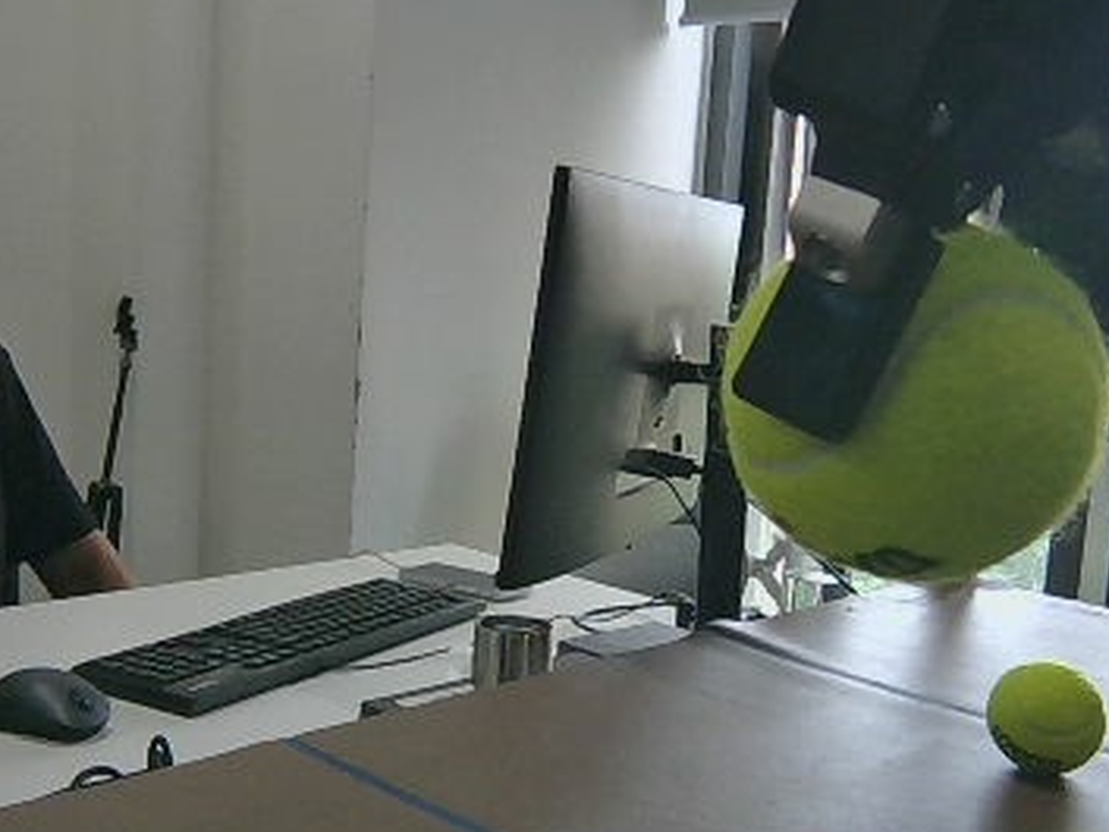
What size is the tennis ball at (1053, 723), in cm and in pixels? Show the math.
Actual size ≈ 6.6 cm
Opposite edges: (1005, 675), (1089, 759)
Apparent size = √((1089 - 1005)² + (759 - 675)²) = 119 px
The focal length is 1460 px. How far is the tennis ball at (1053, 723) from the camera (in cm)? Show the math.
Distance = focal length × actual size / apparent size = 1460 × 6.6 / 119 = 81.0 cm
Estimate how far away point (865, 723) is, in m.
0.949
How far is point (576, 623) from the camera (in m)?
1.506
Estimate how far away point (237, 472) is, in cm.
268.9
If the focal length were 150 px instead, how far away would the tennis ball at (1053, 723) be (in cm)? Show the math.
Distance = focal length × actual size / apparent size = 150 × 6.6 / 119 = 8.3 cm
